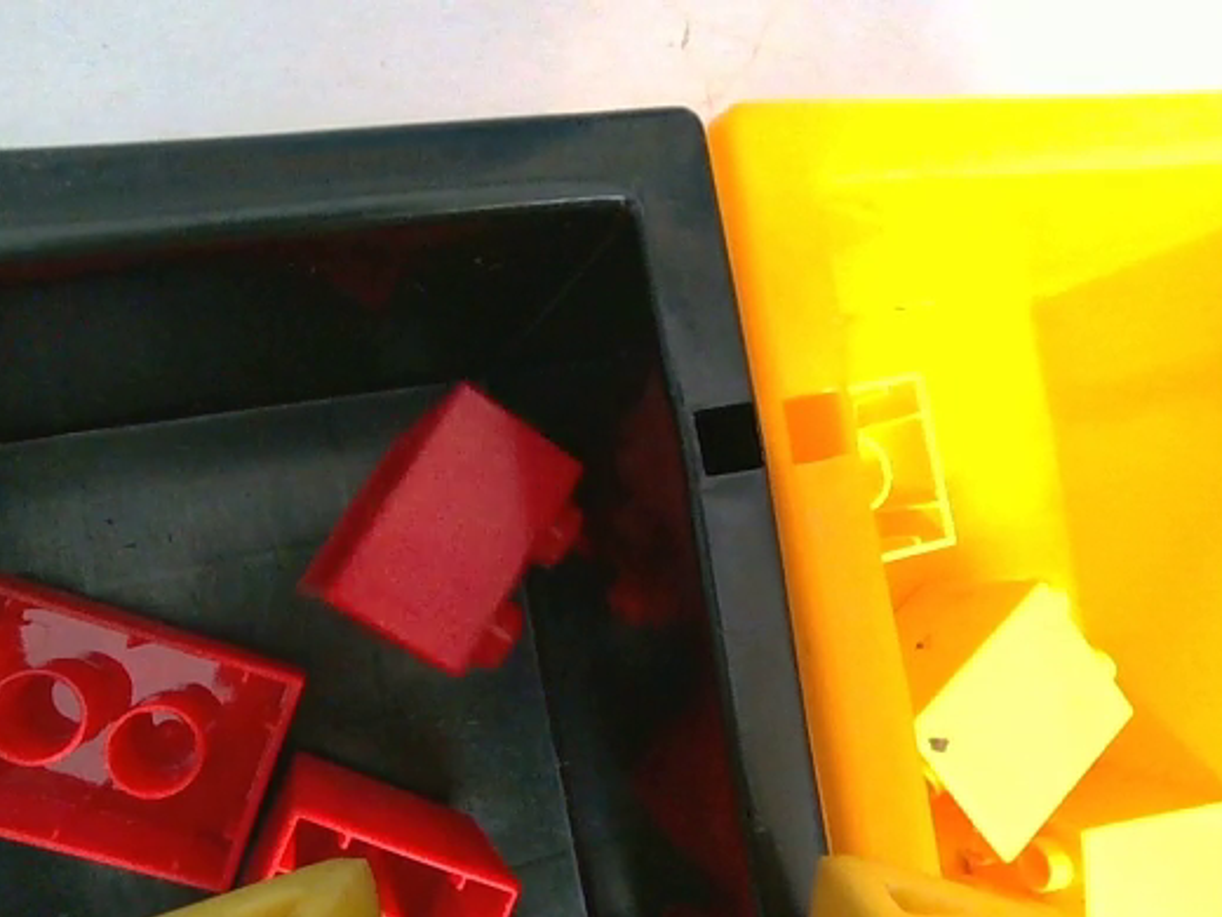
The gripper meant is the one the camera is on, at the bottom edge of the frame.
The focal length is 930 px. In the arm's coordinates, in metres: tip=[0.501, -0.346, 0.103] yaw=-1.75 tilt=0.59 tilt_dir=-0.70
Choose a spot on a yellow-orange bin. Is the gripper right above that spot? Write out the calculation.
Yellow-orange bin: pixel (826, 588)
Where the gripper would land: (465, 786)
Gap right in the picture ≈ 0.024 m
Gap up in the picture ≈ 0.032 m
Picture right, in the arm's axes = (cos(yaw), sin(yaw)) = (cos(-1.75), sin(-1.75)) = (-0.178, -0.984)
Picture up, in the arm's axes = (-sin(yaw), cos(yaw)) = (0.984, -0.178)
Move = gap right * picture right + gap up * picture up = 0.024 * (-0.178, -0.984) + 0.032 * (0.984, -0.178) = (0.027, -0.029) m
New position = tip + move = (0.501, -0.346) + (0.027, -0.029) = (0.528, -0.375) m
Distance to move = sqrt(0.027^2 + (-0.029)^2) = 0.040 m
Lined up (within 0.02 m)? 0.040 >= 0.02, so no
